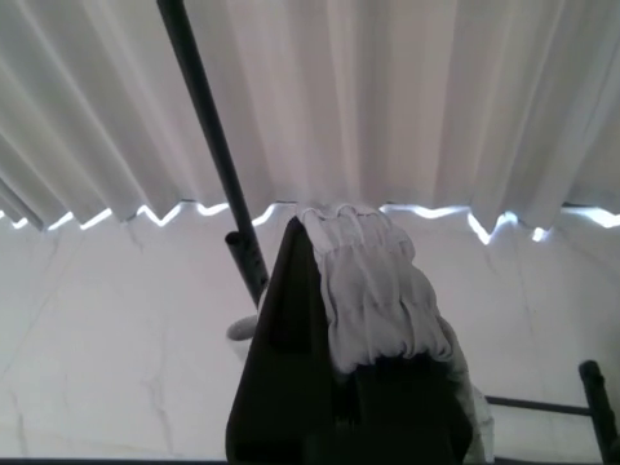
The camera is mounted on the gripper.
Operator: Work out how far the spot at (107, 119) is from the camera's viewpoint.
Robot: 4.3 feet
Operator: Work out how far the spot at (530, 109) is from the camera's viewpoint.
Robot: 3.6 feet
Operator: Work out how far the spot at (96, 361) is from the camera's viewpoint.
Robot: 4.3 feet
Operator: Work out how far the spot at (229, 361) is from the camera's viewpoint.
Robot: 4.2 feet
